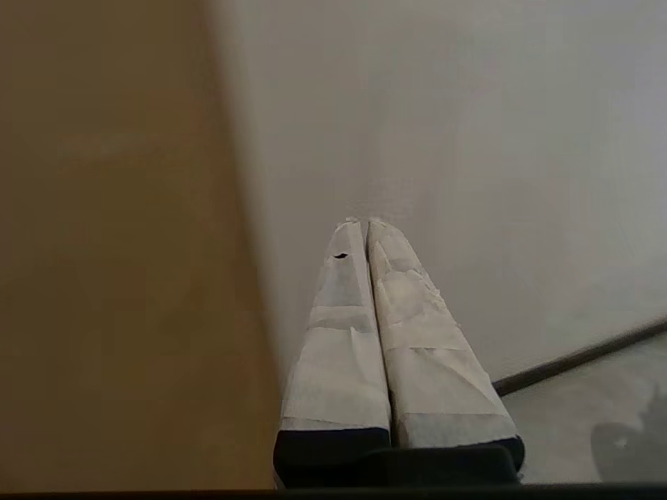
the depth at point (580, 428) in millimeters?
799 millimetres
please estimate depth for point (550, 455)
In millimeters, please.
764 millimetres
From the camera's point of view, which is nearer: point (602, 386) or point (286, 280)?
point (286, 280)
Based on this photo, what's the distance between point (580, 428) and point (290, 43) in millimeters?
797 millimetres
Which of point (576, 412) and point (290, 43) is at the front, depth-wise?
point (290, 43)
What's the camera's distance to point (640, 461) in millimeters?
753 millimetres
